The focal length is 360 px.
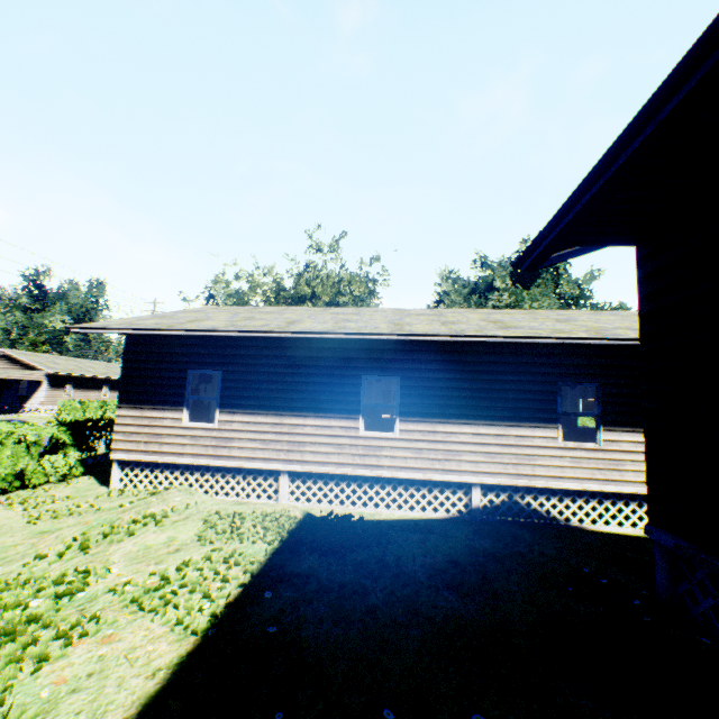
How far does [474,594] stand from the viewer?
157 inches

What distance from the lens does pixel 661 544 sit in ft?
13.3

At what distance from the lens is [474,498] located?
29.7 feet

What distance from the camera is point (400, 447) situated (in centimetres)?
941

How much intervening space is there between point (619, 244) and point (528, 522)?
707 centimetres

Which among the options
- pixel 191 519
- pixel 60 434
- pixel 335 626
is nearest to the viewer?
pixel 335 626

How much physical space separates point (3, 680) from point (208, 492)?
8560mm

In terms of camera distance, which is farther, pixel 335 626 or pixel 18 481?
pixel 18 481

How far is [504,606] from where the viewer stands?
12.4ft

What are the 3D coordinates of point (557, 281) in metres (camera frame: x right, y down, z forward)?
(43.09, -16.97, 78.12)

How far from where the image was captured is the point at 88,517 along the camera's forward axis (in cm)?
742

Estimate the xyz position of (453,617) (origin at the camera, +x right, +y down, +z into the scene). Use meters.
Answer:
(0.93, 2.54, 3.55)

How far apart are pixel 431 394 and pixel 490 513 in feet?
11.8

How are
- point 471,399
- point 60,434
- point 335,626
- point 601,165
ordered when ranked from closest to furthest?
point 601,165 < point 335,626 < point 471,399 < point 60,434

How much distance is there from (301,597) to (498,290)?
83.0 m

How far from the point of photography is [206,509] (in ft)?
21.6

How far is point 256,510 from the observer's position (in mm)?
6621

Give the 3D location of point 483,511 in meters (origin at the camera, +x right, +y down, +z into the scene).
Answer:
(3.14, 3.85, 9.09)

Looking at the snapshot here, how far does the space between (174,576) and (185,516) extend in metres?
2.25

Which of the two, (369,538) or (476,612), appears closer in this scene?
(476,612)

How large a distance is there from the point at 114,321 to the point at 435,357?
925 centimetres

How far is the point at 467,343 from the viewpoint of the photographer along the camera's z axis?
9.44 meters

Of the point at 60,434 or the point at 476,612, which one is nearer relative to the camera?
the point at 476,612
